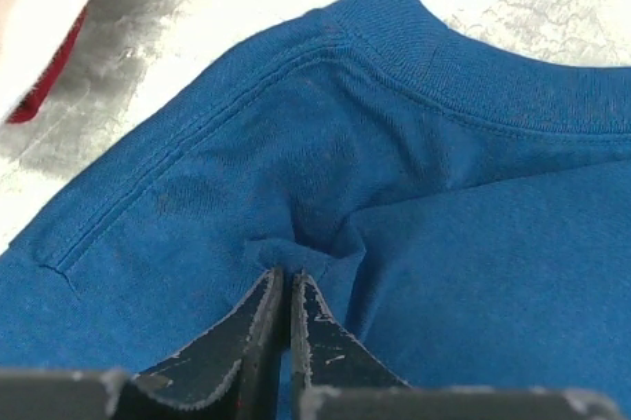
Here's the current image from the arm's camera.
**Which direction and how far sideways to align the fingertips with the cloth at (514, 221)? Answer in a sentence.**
The left-right offset of the cloth at (514, 221) with respect to the end effector is 7.6 cm to the right.

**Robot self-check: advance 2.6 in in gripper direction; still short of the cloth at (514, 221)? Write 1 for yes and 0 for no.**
0

